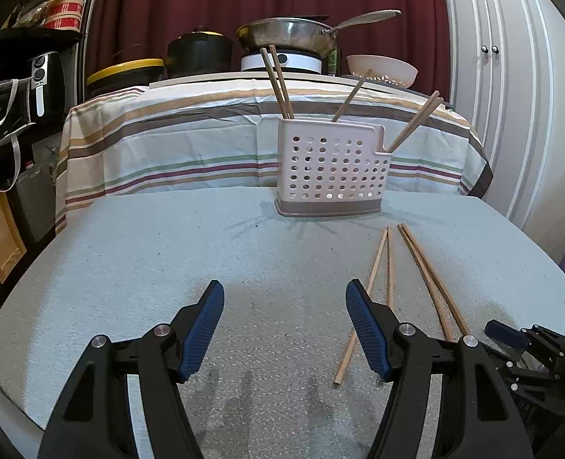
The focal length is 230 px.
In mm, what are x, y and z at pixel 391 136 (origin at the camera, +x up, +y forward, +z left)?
(232, 503, -274)

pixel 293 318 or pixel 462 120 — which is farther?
pixel 462 120

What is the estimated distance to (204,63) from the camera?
0.530 m

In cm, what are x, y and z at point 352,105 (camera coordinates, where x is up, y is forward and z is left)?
(28.5, 46.0, -16.0)

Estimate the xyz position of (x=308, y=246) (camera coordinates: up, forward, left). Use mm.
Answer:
(-21, 288, -32)

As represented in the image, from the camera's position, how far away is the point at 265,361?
0.158 m

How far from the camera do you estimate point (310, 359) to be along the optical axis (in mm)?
159

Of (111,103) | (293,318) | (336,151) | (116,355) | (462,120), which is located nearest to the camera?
(116,355)

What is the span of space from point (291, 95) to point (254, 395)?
1.707 feet

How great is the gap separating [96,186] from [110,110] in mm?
217

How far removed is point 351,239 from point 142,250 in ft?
0.915

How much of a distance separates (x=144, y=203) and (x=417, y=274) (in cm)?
45.7

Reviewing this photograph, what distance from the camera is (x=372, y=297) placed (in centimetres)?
21.5

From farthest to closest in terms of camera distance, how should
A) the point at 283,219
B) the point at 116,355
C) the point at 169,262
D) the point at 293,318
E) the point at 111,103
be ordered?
the point at 111,103 → the point at 283,219 → the point at 169,262 → the point at 293,318 → the point at 116,355

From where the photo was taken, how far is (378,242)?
29.9 centimetres

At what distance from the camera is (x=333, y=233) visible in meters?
0.315

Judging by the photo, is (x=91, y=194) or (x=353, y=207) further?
(x=91, y=194)

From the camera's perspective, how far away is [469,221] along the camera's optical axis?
1.198 feet

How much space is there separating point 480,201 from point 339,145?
0.511m

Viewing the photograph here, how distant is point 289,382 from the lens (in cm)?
14.3

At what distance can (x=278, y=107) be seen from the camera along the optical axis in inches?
18.03

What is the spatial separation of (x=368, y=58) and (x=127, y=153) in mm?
689

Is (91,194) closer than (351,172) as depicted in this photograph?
No
